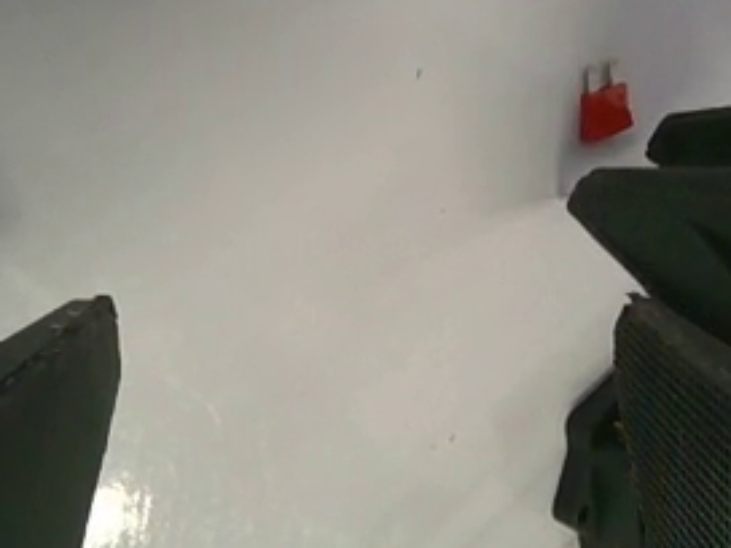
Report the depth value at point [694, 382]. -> 114 millimeters.
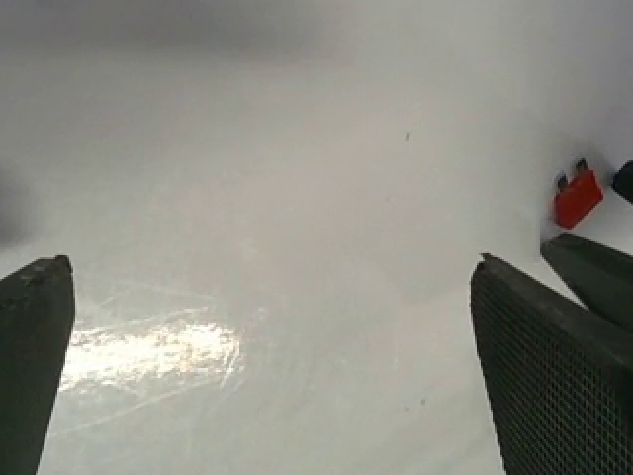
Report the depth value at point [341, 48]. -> 190 millimeters.
